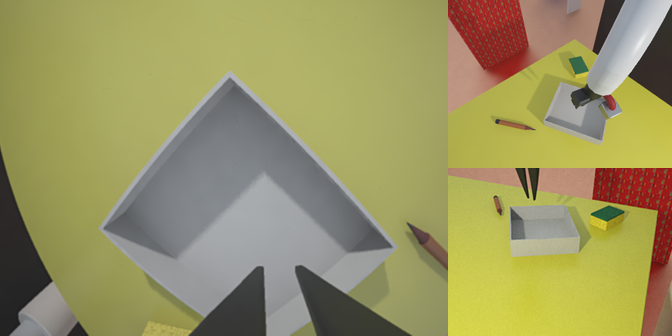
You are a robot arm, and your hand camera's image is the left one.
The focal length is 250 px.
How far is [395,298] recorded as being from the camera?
9.05 inches

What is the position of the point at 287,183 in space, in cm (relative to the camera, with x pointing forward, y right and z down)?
(21.6, 5.5, 1.3)

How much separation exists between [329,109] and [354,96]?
0.027 metres

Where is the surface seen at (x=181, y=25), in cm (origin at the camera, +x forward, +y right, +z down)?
(20.4, -4.1, -12.8)

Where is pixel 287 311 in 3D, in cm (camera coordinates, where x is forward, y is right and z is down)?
(22.9, 6.2, 14.9)

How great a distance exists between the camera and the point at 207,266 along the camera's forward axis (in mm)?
240

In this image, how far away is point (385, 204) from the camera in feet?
0.695

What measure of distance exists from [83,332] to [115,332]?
1.118 feet

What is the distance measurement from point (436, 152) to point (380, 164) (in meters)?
0.072

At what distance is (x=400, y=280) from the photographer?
0.737 ft

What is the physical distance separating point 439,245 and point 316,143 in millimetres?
188

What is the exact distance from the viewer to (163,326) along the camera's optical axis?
0.263m

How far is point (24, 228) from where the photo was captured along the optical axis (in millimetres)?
445

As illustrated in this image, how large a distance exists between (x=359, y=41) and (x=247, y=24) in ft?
0.338

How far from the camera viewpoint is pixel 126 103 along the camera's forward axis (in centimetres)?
22.3

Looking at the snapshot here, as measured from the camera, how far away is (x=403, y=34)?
7.04 inches

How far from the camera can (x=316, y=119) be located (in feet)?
0.676
